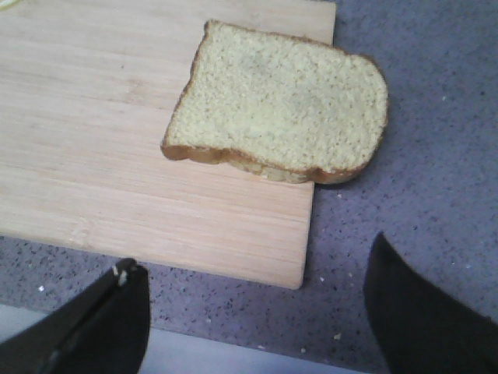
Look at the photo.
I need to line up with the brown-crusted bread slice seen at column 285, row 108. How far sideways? right by 23 millimetres
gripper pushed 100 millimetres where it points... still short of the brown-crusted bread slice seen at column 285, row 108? yes
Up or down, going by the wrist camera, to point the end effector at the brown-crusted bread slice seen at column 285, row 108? up
